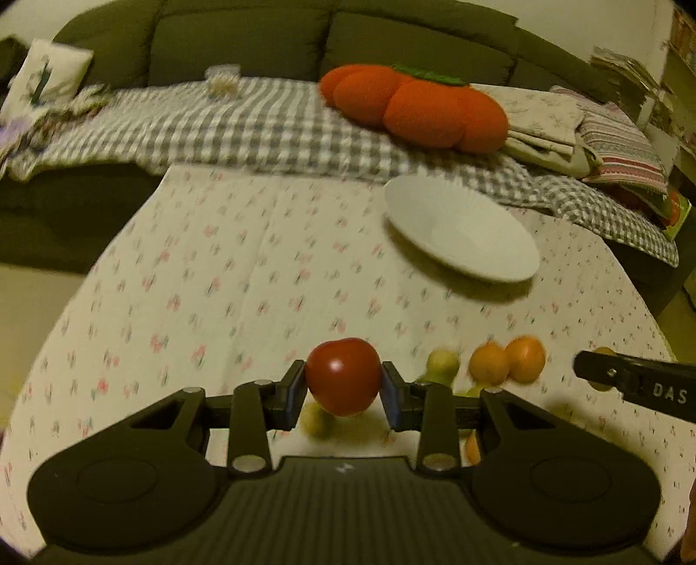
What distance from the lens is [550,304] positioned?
13.30 inches

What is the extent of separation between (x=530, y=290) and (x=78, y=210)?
31.39 inches

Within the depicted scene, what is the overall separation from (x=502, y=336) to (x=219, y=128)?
48.3 centimetres

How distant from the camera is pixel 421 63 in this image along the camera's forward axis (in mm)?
765

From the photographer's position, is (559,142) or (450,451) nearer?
(450,451)

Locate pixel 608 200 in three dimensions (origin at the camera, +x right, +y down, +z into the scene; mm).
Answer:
(637, -219, 561)

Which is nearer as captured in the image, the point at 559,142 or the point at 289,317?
the point at 289,317

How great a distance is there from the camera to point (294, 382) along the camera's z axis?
0.397 ft

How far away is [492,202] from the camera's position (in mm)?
425

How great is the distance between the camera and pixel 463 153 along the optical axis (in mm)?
510

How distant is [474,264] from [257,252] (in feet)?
0.808

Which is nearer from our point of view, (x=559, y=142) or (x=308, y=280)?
(x=308, y=280)

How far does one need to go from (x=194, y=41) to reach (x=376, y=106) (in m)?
0.751

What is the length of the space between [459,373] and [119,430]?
0.253 meters

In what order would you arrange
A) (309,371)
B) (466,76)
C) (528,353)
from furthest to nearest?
(466,76) > (528,353) > (309,371)

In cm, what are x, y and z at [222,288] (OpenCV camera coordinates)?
(-11.3, -0.3, 28.9)

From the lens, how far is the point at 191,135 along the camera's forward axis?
16.79 inches

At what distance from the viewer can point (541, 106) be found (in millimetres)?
600

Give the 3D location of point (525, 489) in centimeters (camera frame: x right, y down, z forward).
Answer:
(3.5, 3.8, 4.6)

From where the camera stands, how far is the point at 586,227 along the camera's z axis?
49.9 centimetres

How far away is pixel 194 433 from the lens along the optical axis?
7.3cm

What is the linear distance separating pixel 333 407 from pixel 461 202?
0.380 metres

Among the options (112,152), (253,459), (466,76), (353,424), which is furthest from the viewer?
(466,76)
